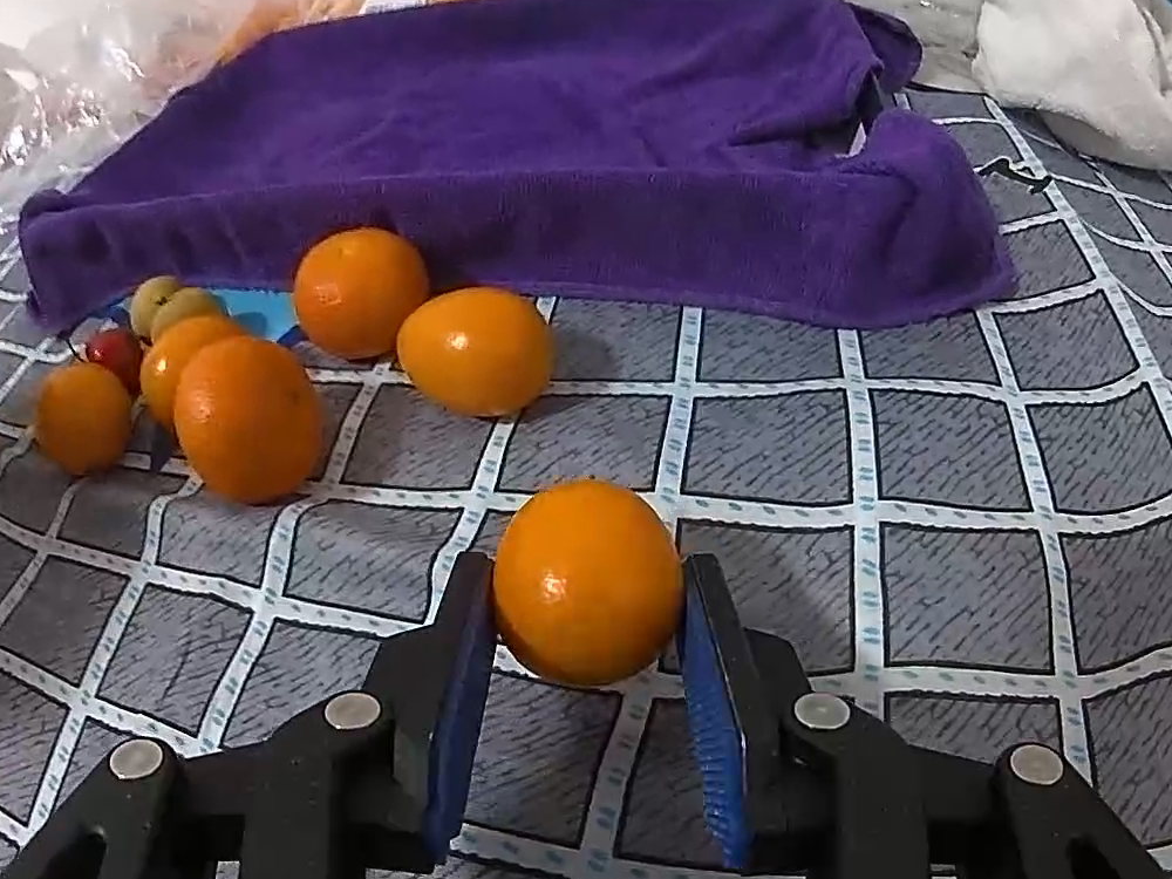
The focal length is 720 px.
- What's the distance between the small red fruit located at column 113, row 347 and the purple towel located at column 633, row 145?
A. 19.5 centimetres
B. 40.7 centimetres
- A.
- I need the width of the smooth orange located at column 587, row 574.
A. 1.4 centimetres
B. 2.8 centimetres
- B.
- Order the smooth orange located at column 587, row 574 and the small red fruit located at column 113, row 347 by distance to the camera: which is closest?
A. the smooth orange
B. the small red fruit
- A.
